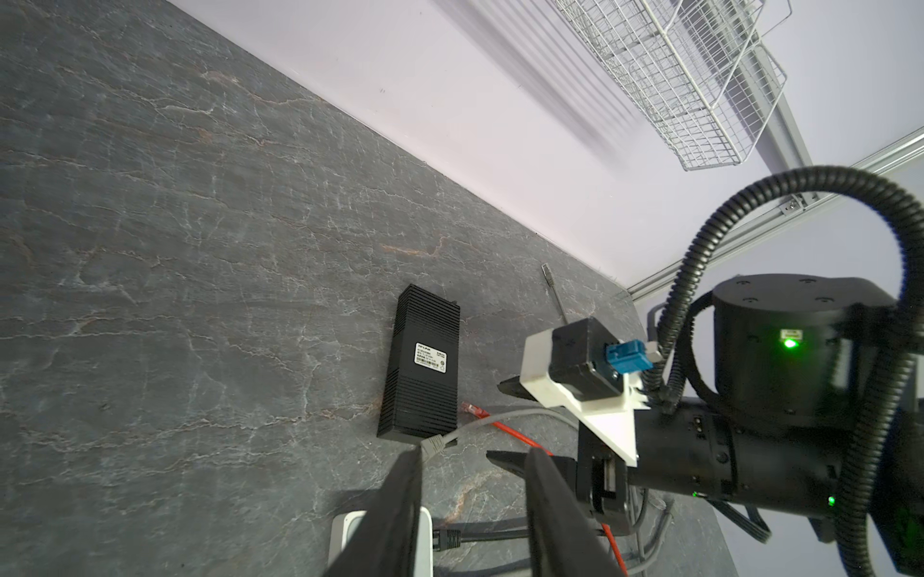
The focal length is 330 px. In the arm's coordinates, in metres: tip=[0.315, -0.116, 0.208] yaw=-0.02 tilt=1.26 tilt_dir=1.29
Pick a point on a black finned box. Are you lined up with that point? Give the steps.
Black finned box: at (421, 377)
Spot straight below the gripper: (274, 535)
Error right in the image ≈ 0.081 m
Error up in the image ≈ 0.113 m
Image right, in the arm's axes = (cos(yaw), sin(yaw)) = (cos(-0.02), sin(-0.02)) = (1.000, -0.020)
Image up, in the arm's axes = (-sin(yaw), cos(yaw)) = (0.020, 1.000)
Move = error right · image right + error up · image up = 0.081 · (1.000, -0.020) + 0.113 · (0.020, 1.000) = (0.083, 0.111) m
New position = tip + move = (0.315, -0.116) + (0.083, 0.111) = (0.398, -0.005) m
Length of the move = √(0.083² + 0.111²) = 0.139 m
Lined up (within 0.02 m)? 0.139 ≥ 0.02, so no
